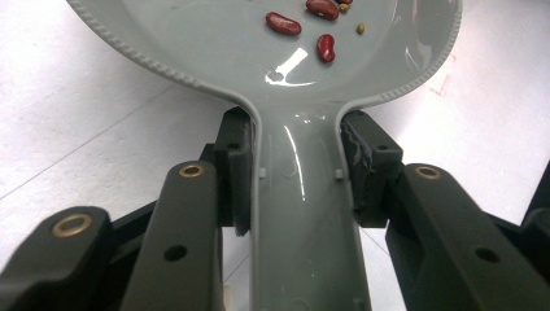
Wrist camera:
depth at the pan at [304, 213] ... 8.2 centimeters
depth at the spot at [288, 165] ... 8.9 centimeters
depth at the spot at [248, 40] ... 12.7 centimeters
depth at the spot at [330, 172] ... 8.8 centimeters
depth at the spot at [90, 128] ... 13.7 centimeters
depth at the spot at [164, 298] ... 4.5 centimeters
